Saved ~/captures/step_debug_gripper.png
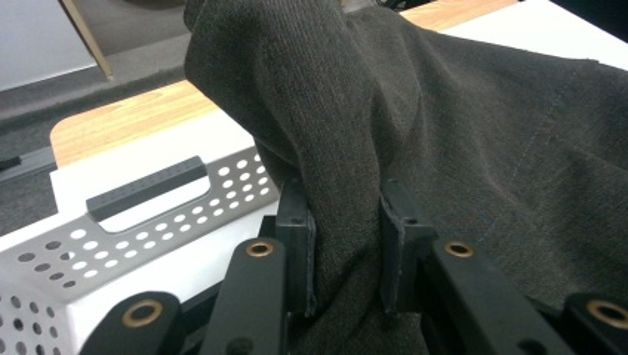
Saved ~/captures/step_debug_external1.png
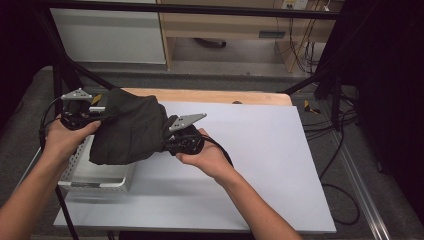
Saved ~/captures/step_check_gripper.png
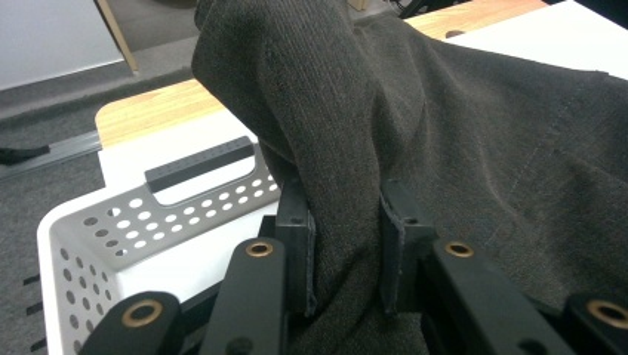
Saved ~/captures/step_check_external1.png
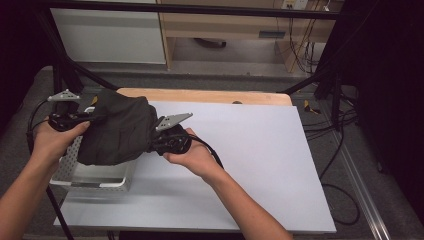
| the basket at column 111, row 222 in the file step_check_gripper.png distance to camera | 23 centimetres |
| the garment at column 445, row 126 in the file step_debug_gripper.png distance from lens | 18 centimetres |
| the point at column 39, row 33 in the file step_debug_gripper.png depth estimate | 108 centimetres |
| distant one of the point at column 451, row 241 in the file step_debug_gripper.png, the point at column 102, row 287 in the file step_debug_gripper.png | the point at column 102, row 287 in the file step_debug_gripper.png |
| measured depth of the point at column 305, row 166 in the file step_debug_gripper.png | 9 centimetres |
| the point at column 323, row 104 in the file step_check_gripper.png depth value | 8 centimetres |
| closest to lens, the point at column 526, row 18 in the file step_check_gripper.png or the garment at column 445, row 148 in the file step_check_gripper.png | the garment at column 445, row 148 in the file step_check_gripper.png |
